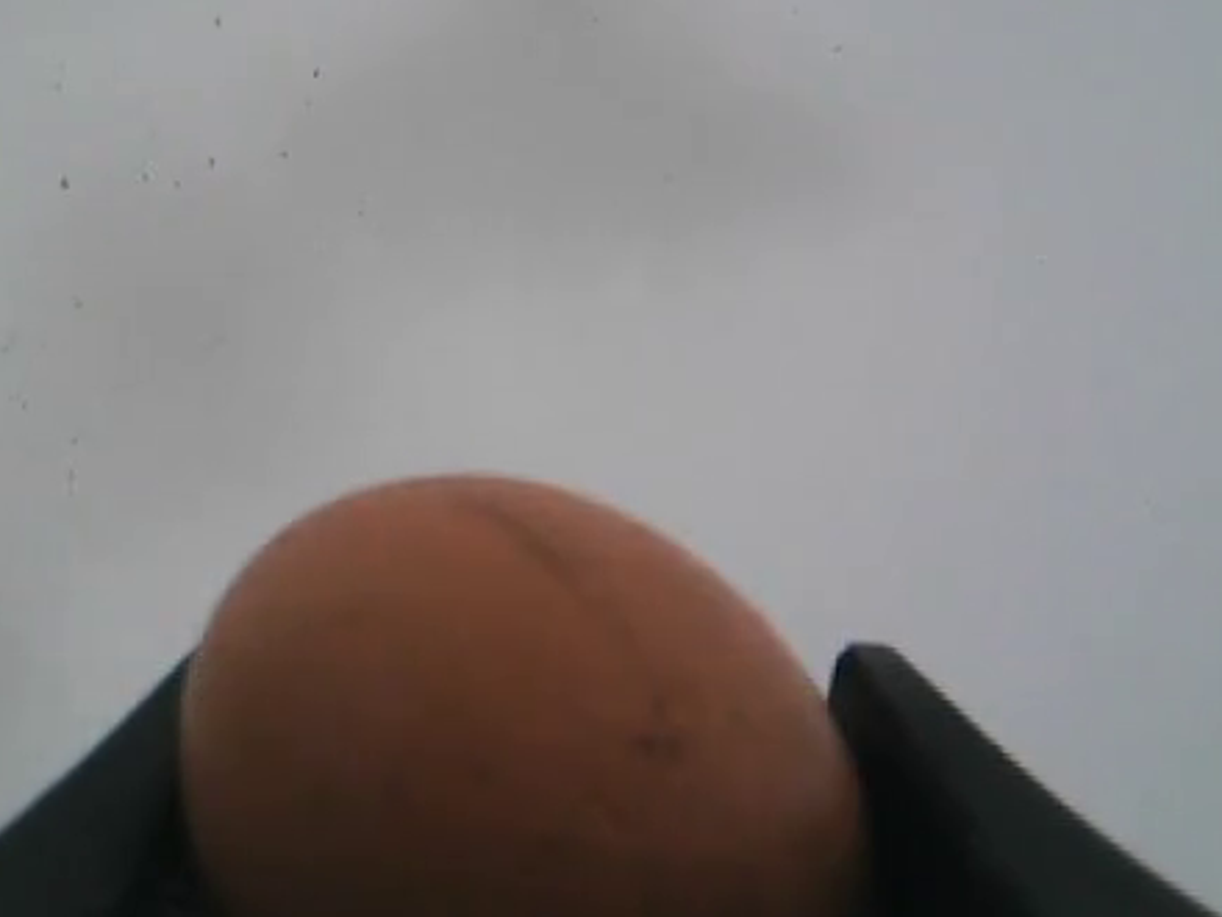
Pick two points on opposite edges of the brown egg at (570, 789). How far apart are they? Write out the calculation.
Real span ≈ 4.5 cm
Edges: (187, 789), (856, 789)
Span in the image = 856 - 187 = 669 px
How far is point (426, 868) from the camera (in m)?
0.081
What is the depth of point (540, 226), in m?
0.381
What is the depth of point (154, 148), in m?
0.431
